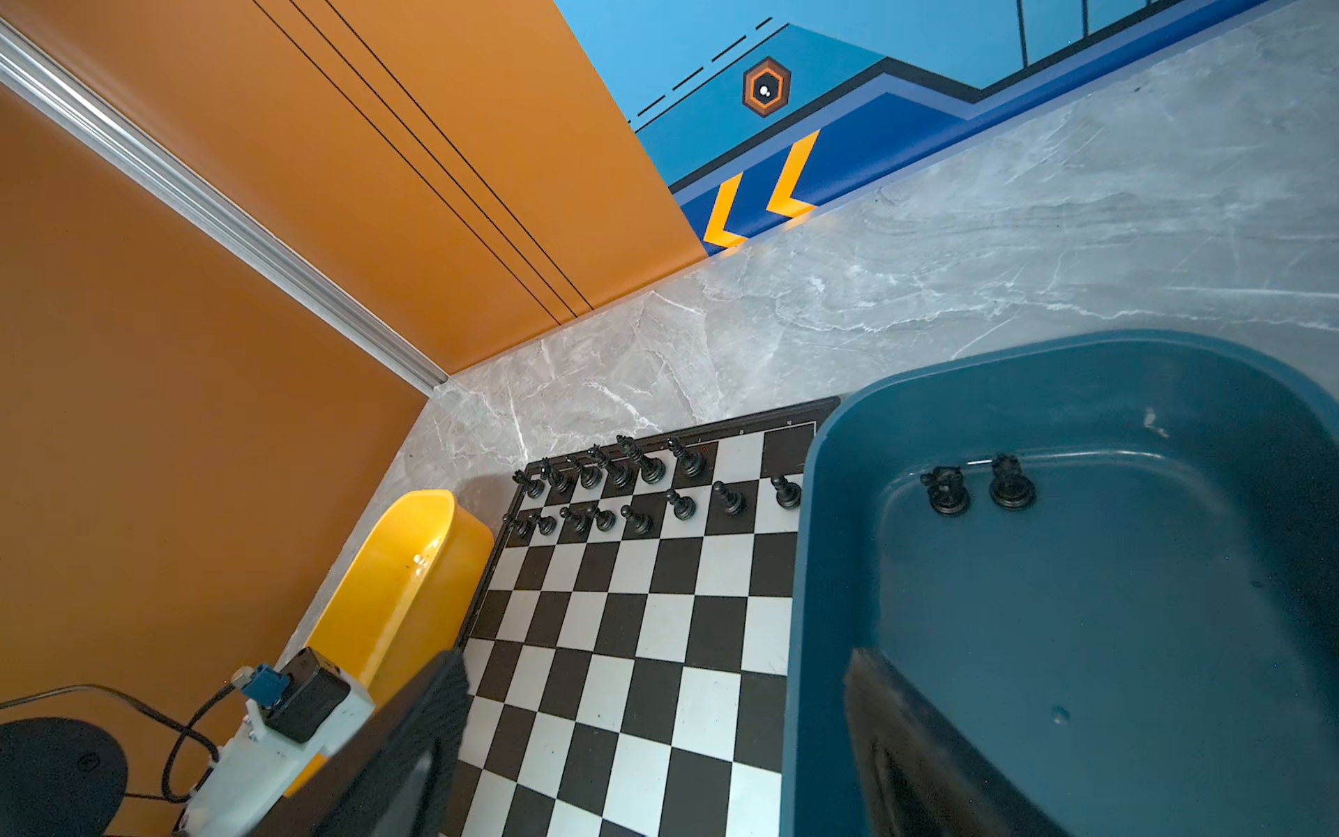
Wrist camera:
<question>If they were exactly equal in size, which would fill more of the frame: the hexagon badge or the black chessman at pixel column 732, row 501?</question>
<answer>the black chessman</answer>
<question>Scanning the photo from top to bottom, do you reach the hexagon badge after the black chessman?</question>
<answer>no</answer>
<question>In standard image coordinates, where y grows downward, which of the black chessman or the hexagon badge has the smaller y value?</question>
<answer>the hexagon badge</answer>
